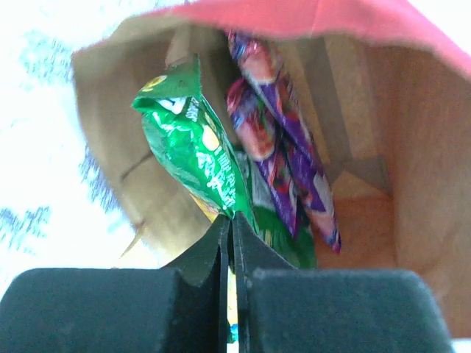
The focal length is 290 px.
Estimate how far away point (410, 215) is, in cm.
29.1
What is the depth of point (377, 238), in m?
0.33
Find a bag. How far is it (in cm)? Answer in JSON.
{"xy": [386, 107], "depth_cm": 33.9}
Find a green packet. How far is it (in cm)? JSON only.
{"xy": [184, 130], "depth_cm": 11.7}
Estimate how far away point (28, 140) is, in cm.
16.5
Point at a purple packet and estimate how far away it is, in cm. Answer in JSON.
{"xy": [255, 126], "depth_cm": 26.2}
